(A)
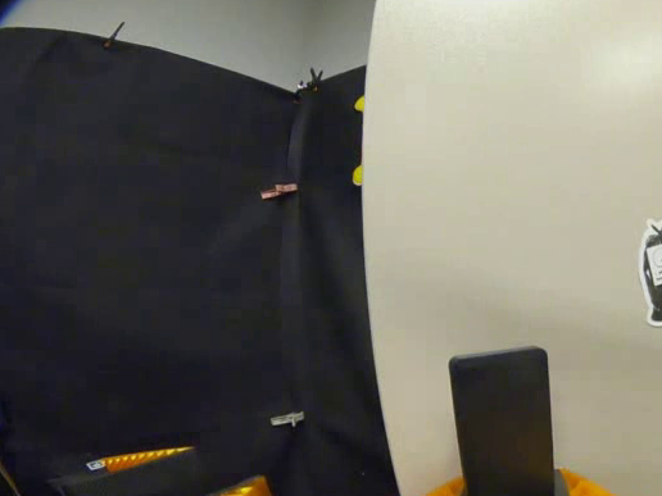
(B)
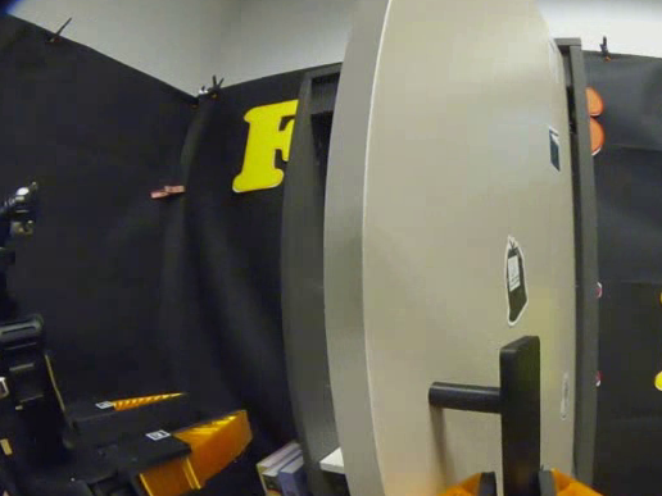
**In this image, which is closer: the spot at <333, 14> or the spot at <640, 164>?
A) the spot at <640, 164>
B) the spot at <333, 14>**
A) the spot at <640, 164>

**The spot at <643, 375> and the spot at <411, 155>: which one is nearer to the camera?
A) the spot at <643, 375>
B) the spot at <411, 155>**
B) the spot at <411, 155>

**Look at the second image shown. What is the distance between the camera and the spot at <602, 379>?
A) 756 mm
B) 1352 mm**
A) 756 mm

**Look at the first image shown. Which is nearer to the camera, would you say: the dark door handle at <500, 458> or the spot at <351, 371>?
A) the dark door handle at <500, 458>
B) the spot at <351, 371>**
A) the dark door handle at <500, 458>

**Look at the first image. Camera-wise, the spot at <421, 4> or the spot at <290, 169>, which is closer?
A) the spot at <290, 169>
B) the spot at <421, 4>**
B) the spot at <421, 4>

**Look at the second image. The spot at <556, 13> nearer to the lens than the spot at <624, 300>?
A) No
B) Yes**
A) No

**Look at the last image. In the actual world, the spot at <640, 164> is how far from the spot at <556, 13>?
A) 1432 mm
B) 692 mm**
B) 692 mm

